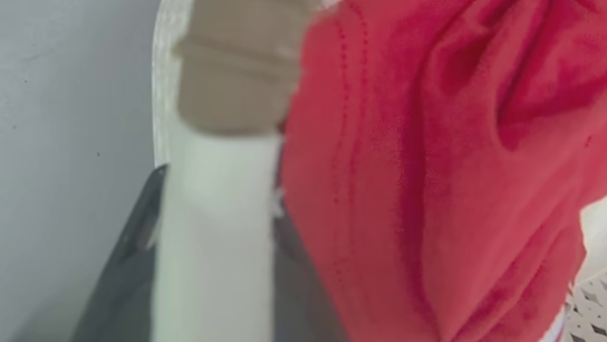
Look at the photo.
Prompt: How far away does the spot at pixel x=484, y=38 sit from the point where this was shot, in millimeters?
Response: About 154 millimeters

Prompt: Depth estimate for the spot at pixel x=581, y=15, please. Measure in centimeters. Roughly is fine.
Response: About 16 centimeters

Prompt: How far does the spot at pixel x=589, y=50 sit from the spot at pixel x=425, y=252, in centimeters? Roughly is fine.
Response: About 7 centimeters

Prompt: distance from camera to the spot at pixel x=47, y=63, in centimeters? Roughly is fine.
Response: About 41 centimeters

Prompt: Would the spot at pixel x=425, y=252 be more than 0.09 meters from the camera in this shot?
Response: Yes

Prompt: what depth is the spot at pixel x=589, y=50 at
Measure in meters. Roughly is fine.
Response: About 0.16 meters

